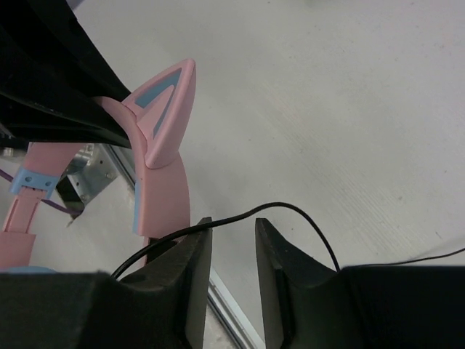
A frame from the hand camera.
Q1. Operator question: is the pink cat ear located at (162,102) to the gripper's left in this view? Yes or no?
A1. yes

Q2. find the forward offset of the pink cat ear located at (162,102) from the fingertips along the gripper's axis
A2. 35 mm

